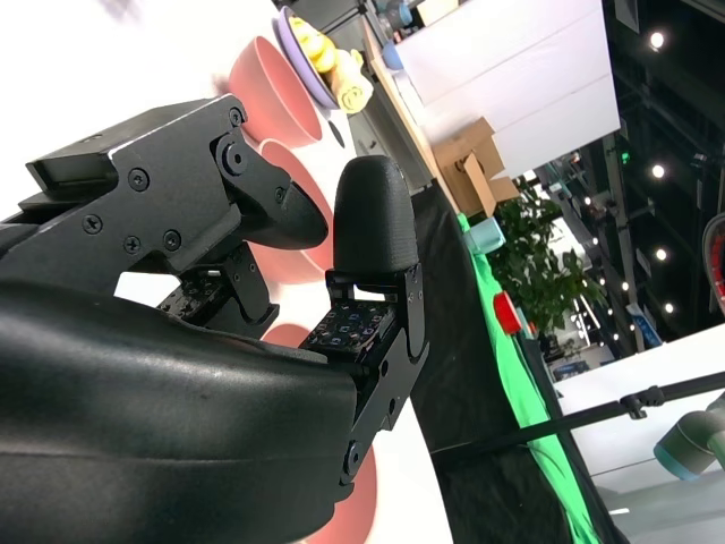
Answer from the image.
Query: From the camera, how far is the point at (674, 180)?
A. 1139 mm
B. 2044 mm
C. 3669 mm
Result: C. 3669 mm
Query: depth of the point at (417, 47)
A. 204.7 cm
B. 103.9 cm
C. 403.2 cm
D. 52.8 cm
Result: A. 204.7 cm
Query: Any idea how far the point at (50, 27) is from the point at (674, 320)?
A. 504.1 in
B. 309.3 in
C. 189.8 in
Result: C. 189.8 in
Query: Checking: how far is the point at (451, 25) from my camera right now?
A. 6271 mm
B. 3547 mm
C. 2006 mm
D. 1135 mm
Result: C. 2006 mm
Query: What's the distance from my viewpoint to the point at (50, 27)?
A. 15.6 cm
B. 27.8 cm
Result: B. 27.8 cm
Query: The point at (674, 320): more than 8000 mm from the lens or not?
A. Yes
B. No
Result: B. No
